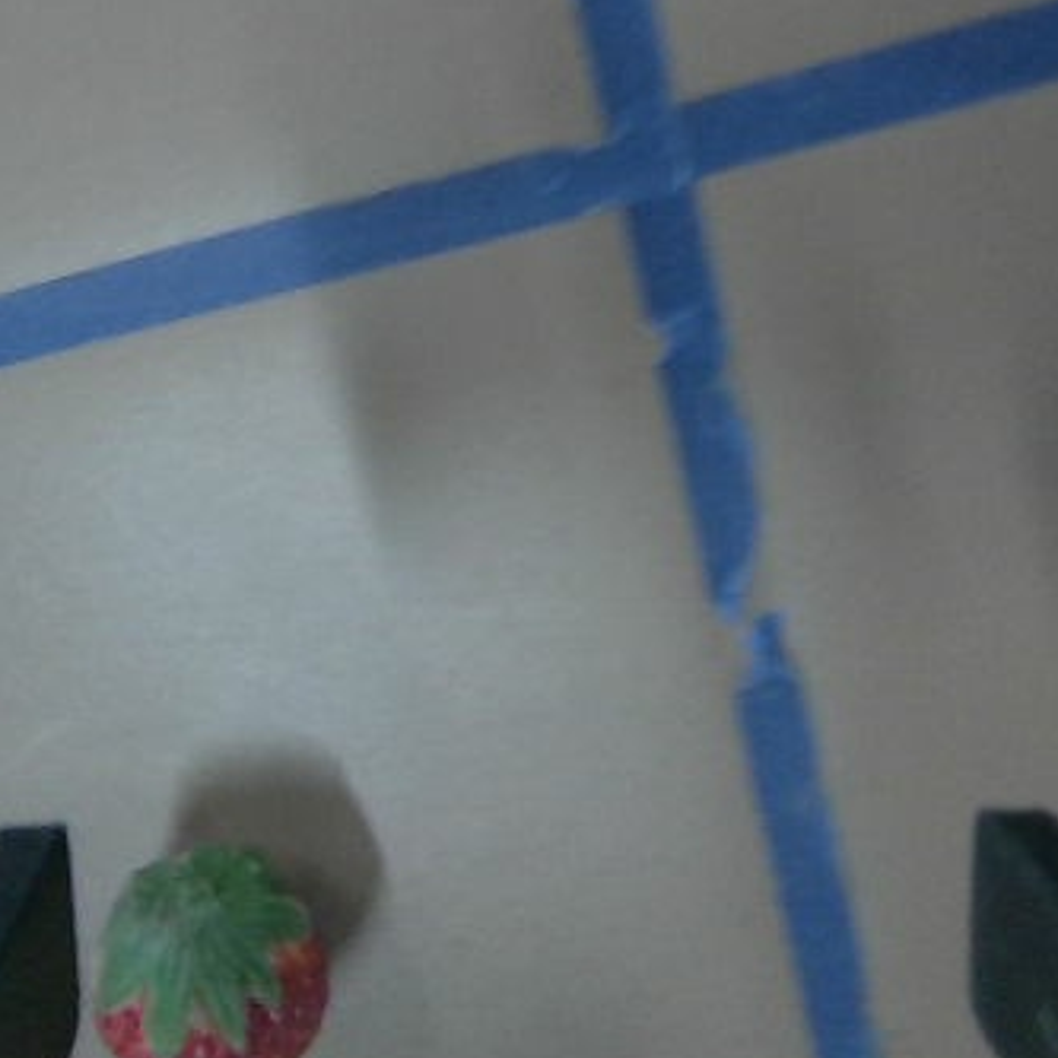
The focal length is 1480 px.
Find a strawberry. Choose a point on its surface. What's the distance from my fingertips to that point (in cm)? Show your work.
Where the fingertips would meet: pixel (513, 853), depth ≈ 16.0 cm
Strawberry: pixel (211, 992), depth ≈ 19.6 cm
Ahead = object depth - fingertip depth = 19.6 - 16.0 = 3.6 cm
Right of the fingertips ≈ -3.7 cm
Down from the fingertips ≈ 3.1 cm
Distance = √(ahead² + right² + down²) = √(3.6² + (-3.7)² + 3.1²) = 6.0 cm
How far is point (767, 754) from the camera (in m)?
0.201
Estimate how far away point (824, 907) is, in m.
0.204
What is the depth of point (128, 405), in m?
0.205
